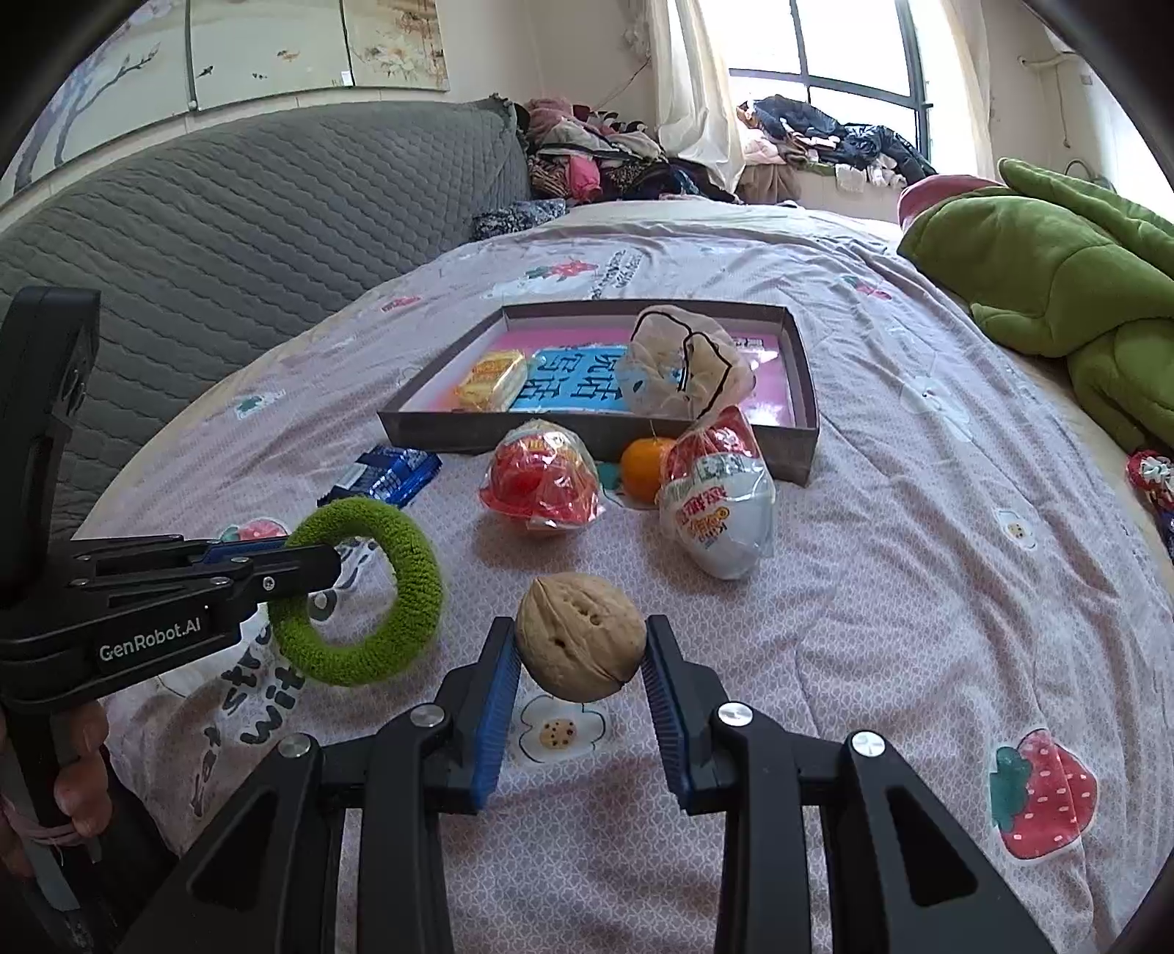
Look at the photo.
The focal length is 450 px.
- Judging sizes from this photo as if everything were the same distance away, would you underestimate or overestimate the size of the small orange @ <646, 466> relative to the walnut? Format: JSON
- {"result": "underestimate"}
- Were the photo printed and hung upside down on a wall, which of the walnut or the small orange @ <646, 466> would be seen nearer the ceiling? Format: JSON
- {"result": "the walnut"}
